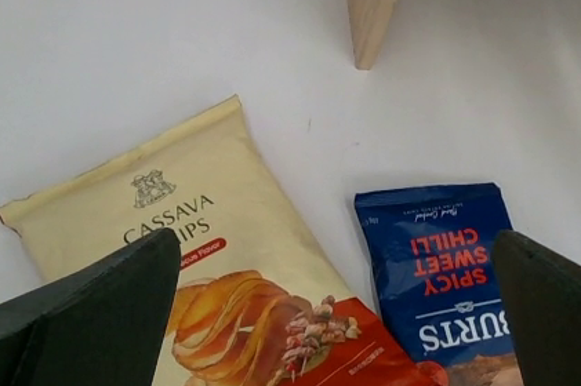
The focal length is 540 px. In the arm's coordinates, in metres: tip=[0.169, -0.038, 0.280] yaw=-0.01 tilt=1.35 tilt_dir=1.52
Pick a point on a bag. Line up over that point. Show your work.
Bag: pixel (282, 375)
Going straight down, the gripper lands at: (280, 368)
Gap right in the picture ≈ 0.002 m
Gap up in the picture ≈ -0.004 m
Picture right, in the arm's axes = (cos(yaw), sin(yaw)) = (cos(-0.01), sin(-0.01)) = (1.000, -0.010)
Picture up, in the arm's axes = (-sin(yaw), cos(yaw)) = (0.010, 1.000)
Move = gap right × picture right + gap up × picture up = 0.002 × (1.000, -0.010) + (-0.004) × (0.010, 1.000) = (0.002, -0.004) m
Target = tip + move = (0.169, -0.038) + (0.002, -0.004) = (0.171, -0.042) m
Length of the move = √(0.002² + (-0.004)²) = 0.004 m
Lined up to begin with (within 0.02 m)? 0.004 < 0.02, so yes
